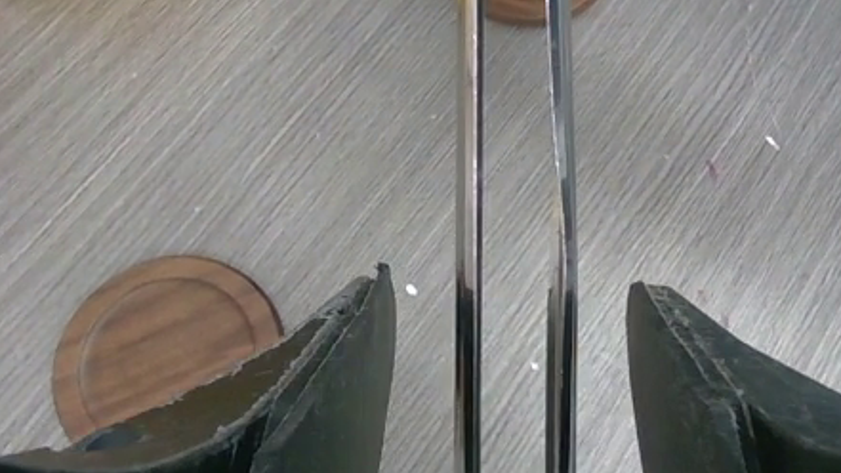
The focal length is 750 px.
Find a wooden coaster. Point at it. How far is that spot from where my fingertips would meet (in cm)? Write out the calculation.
Where the fingertips would meet: pixel (515, 302), depth ~ 14.9 cm
Wooden coaster: pixel (172, 325), depth ~ 30.3 cm
Ahead = object depth - fingertip depth = 30.3 - 14.9 = 15.4 cm
Right of the fingertips ~ -14.3 cm
Down from the fingertips ~ 2.9 cm
Straight-line distance = sqrt(ahead**2 + right**2 + down**2) = sqrt(15.4**2 + (-14.3)**2 + 2.9**2) = 21.2 cm
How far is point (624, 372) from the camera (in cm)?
32.3
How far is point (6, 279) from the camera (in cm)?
30.7
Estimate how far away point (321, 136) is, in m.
0.340
